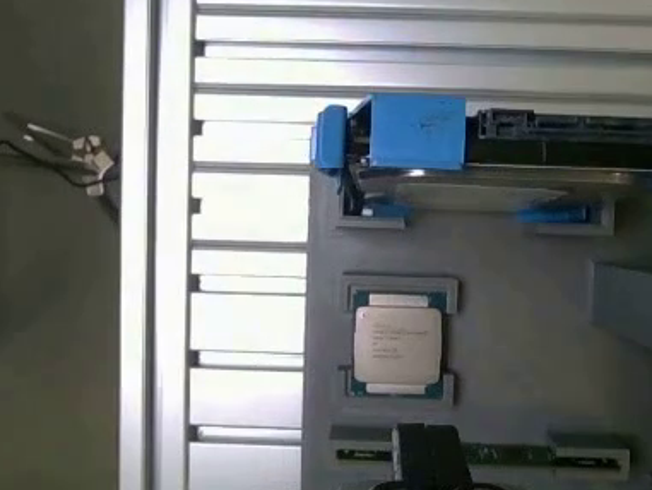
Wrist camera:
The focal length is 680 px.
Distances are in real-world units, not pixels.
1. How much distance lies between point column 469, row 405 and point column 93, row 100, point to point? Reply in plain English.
~39.4 inches
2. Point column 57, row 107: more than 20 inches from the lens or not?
Yes
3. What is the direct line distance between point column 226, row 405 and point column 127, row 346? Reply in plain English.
Around 2.3 inches.
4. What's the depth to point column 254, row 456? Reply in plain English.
Estimated at 14.0 inches.
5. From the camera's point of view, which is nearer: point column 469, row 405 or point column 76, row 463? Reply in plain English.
That's point column 469, row 405.
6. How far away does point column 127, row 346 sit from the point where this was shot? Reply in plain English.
14.0 inches, roughly.
